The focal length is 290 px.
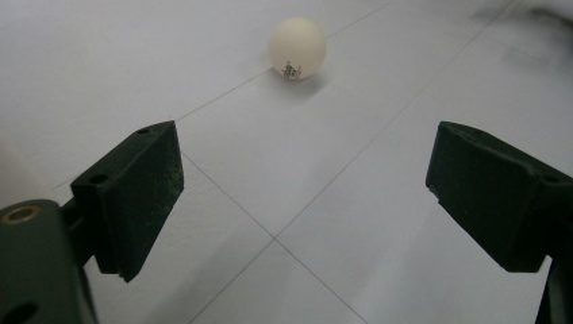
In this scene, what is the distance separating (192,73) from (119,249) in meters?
0.15

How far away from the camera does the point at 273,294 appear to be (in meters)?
0.12

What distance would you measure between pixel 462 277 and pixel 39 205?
0.523ft

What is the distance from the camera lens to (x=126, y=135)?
0.516 feet

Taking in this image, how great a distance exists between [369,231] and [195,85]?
0.14 meters

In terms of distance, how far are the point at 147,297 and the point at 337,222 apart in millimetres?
87

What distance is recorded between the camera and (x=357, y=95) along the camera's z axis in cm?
20.7

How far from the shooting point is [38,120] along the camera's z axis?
155mm

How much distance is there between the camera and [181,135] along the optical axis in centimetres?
16.3

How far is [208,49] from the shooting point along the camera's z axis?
21.8cm

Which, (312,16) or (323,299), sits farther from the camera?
(312,16)

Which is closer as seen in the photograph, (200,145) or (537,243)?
(537,243)

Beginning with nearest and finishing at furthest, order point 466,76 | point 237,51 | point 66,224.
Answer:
point 66,224 < point 237,51 < point 466,76

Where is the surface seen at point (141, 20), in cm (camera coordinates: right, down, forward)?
(-11.4, -11.2, 23.0)

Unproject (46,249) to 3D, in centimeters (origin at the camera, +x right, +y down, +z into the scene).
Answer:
(-4.3, 1.6, 5.2)

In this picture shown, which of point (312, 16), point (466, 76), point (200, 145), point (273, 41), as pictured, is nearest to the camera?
point (200, 145)

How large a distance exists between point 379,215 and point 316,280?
48mm

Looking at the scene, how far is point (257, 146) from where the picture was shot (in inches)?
6.52

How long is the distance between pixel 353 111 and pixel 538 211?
0.463 ft

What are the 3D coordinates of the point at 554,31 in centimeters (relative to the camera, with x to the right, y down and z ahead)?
(29.9, -14.4, 32.3)

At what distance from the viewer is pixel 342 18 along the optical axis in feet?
0.91

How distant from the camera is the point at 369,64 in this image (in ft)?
0.77
